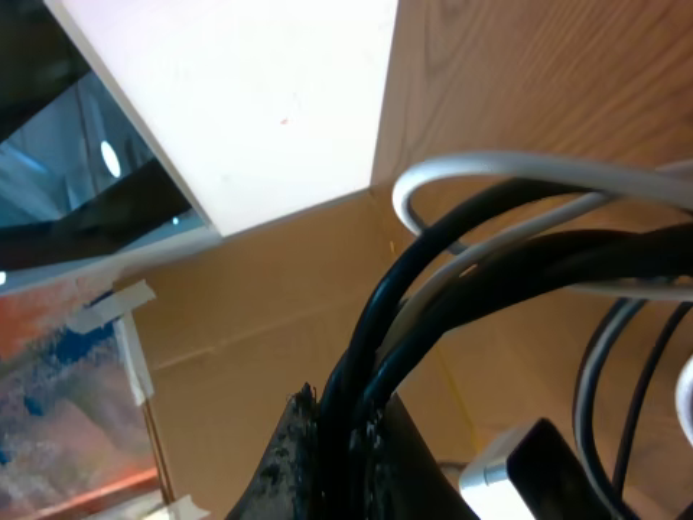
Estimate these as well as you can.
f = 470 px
Which is closer to where the photo was taken from, the spot at pixel (243, 318) or the spot at pixel (667, 458)? Reply in plain English.

That would be the spot at pixel (667, 458).

Say the depth of the spot at pixel (650, 67). Give it in cm. Reply in plain English.

26.8 cm or so.

Work out how far the spot at pixel (78, 292) is from the camera's viewpoint. Give it in cm. Reply in plain English.

That's 96.4 cm.

Guess how far the spot at pixel (68, 159) is from the lens. Give it in cm. Reply in plain English.

Its depth is about 69.4 cm.

What distance separates the spot at pixel (156, 231) from the camera? Give it in cm. Reply in plain English.

Estimated at 99.7 cm.

distance camera the spot at pixel (230, 191)
Give it in cm. Reply in plain English.

I'd say 86.3 cm.

